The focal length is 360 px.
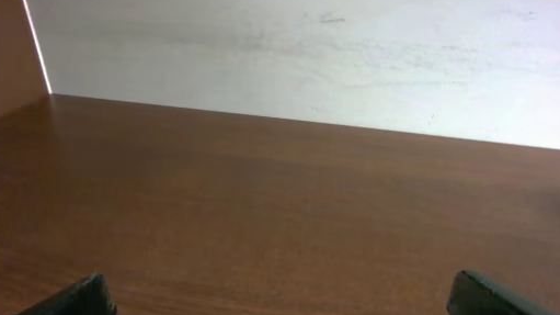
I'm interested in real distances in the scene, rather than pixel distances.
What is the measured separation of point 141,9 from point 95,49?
124 mm

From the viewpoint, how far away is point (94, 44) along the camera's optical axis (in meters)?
0.637

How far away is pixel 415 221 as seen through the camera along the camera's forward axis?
395mm

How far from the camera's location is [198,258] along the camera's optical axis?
0.331 m

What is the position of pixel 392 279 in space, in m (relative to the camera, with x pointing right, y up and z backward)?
(0.103, -0.111, -0.318)

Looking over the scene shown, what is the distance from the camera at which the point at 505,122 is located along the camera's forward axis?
1.881 feet

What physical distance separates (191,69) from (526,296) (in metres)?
0.564

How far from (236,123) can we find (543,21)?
480 millimetres

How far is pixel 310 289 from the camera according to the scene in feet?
1.000

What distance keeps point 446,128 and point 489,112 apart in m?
0.068

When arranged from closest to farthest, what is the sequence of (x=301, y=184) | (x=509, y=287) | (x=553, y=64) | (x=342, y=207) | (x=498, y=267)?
(x=509, y=287) → (x=498, y=267) → (x=342, y=207) → (x=301, y=184) → (x=553, y=64)

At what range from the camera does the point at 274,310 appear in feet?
0.933

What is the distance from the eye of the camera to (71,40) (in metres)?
0.640

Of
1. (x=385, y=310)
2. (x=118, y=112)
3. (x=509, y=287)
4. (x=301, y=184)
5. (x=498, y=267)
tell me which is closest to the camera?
(x=385, y=310)

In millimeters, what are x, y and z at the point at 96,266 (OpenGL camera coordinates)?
(-165, -98, -318)

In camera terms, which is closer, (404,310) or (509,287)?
(404,310)

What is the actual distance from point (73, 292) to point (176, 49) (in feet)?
1.938

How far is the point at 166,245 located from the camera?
0.346 metres

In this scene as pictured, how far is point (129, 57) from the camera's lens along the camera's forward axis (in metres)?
0.636

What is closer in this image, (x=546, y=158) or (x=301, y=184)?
(x=301, y=184)

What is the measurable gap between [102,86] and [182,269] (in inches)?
19.36

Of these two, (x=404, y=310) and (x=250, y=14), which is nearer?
(x=404, y=310)

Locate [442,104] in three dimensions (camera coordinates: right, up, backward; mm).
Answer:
(266, 86, -579)
